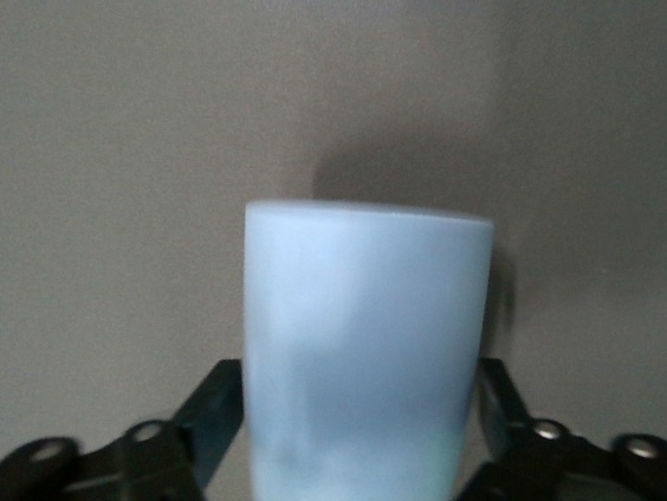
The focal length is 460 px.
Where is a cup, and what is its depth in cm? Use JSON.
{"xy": [367, 294], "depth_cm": 11.2}
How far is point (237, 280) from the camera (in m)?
0.186
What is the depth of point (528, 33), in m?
0.169
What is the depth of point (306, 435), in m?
0.116
